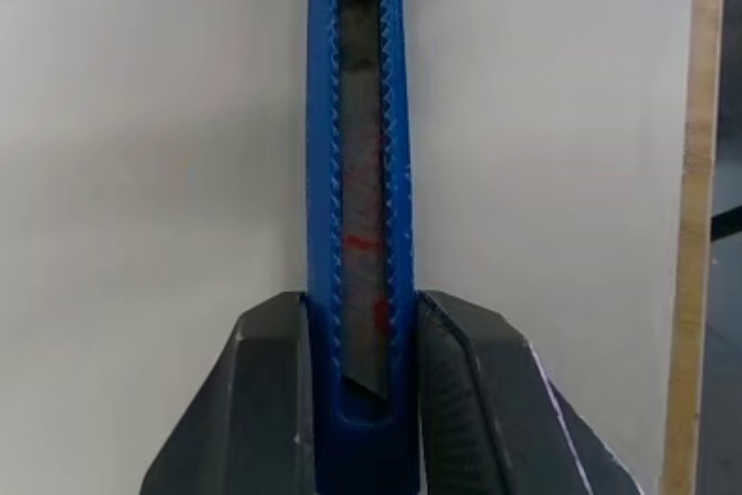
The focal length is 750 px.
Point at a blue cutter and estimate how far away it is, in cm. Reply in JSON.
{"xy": [356, 174], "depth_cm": 9.8}
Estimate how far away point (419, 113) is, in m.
0.11
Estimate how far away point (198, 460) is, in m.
0.07
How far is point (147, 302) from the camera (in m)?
0.10
